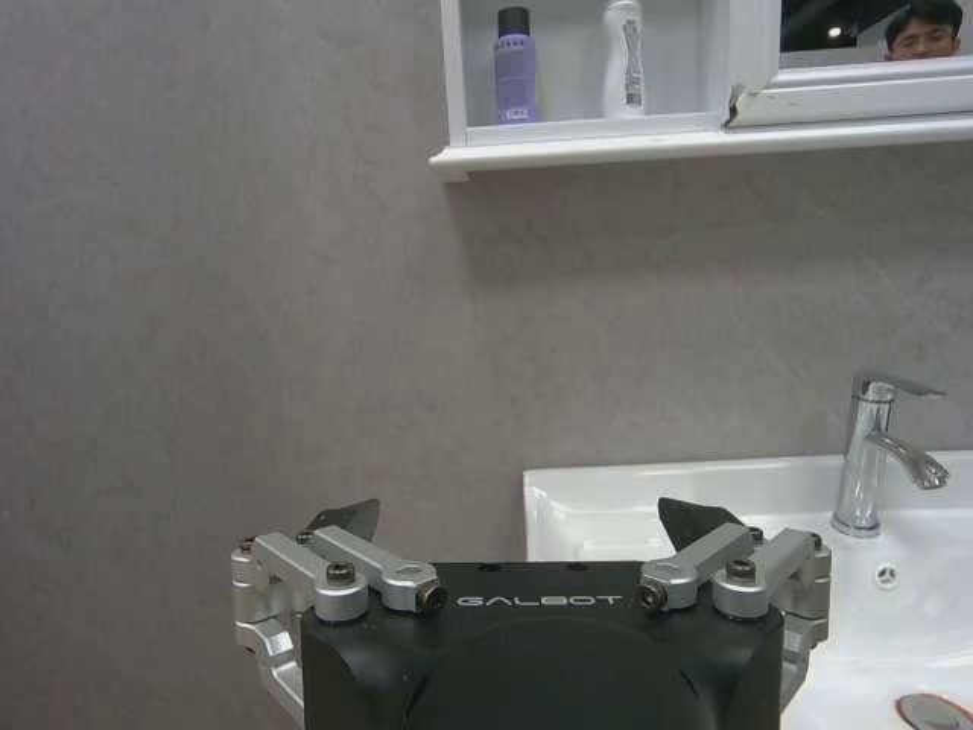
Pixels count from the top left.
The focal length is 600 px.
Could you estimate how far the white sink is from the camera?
65.8 cm
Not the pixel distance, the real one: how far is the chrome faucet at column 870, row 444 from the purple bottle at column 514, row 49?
58.3 cm
